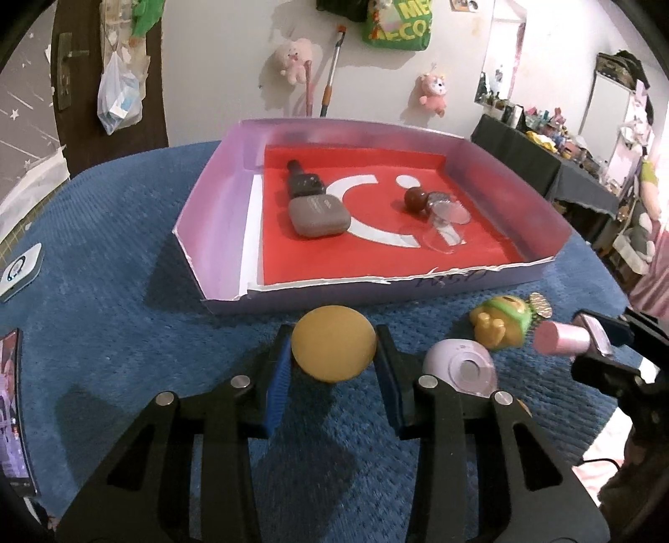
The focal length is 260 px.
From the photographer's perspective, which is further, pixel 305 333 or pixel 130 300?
pixel 130 300

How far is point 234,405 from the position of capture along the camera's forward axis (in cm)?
6.7

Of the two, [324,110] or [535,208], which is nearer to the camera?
[535,208]

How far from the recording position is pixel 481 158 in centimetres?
28.4

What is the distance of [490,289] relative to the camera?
194 mm

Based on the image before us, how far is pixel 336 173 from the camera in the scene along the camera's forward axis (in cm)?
30.3

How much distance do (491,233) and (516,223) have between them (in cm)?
3.9

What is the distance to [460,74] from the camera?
101.9 cm

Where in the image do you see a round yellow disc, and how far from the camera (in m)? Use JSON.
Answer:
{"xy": [333, 343], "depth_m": 0.108}

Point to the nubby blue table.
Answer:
[105,326]

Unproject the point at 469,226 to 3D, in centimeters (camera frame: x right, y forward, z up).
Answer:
(15.3, 25.7, 4.6)

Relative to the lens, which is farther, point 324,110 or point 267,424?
point 324,110

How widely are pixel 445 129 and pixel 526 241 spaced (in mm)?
1398

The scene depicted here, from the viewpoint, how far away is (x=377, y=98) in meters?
1.125

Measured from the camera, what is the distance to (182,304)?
0.155 meters

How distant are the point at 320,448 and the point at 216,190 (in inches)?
7.53

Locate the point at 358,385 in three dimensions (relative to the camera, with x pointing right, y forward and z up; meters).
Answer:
(0.015, 0.133, -0.066)

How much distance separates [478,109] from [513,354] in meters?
1.656

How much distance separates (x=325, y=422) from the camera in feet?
0.382
